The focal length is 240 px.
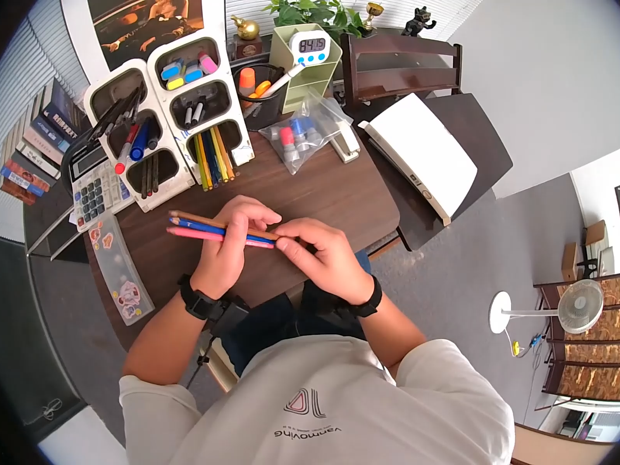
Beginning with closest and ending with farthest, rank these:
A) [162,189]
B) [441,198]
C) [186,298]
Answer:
1. [186,298]
2. [162,189]
3. [441,198]

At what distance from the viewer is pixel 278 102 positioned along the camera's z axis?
395 mm

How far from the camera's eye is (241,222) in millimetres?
247

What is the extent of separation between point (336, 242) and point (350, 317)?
12.3cm

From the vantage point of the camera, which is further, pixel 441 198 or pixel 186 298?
pixel 441 198

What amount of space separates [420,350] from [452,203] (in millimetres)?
389

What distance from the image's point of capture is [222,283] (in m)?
0.280

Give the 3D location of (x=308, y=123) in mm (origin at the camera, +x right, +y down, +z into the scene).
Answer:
(-4, -193, 394)

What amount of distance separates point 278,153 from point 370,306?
0.947ft

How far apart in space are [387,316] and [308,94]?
41.7 cm

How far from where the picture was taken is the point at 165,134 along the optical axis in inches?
10.47

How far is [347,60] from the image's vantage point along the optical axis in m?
0.497

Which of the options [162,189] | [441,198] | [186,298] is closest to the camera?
[186,298]

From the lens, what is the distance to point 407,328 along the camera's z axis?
370 millimetres

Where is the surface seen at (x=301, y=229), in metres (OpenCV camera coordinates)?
(-0.012, -0.004, 0.312)

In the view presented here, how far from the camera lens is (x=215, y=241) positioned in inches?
10.39

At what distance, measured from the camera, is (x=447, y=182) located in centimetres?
54.1

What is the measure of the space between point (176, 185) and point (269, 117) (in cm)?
20.8

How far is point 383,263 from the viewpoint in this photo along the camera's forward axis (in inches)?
47.62

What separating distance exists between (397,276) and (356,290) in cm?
99.1

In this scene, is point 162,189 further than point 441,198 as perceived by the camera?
No

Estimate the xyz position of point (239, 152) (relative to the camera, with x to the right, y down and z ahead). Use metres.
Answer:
(-0.113, -0.125, 0.353)
